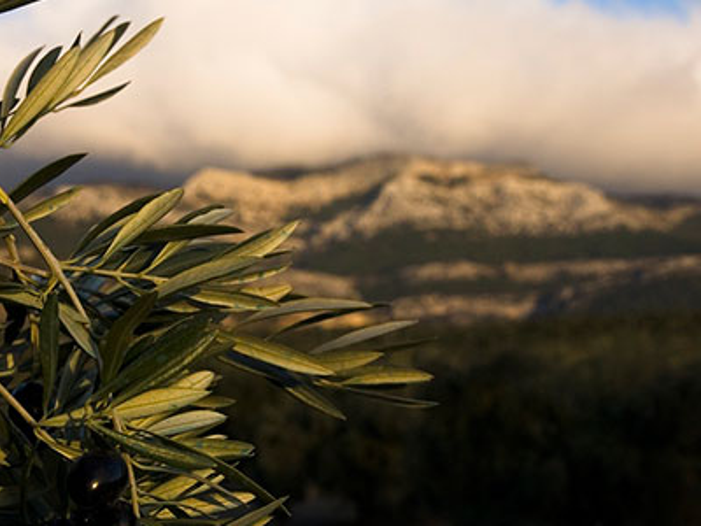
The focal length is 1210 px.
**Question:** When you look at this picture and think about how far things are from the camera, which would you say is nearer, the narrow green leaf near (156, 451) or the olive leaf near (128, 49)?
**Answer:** The narrow green leaf.

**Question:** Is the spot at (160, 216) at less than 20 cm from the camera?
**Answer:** No.

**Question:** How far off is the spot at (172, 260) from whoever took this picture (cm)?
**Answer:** 41.9 cm.

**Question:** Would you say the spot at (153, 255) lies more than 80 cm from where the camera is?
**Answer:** No.

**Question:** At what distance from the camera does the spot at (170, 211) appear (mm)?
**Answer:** 419 mm.

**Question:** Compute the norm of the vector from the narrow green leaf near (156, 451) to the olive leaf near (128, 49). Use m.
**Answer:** 0.163 m.

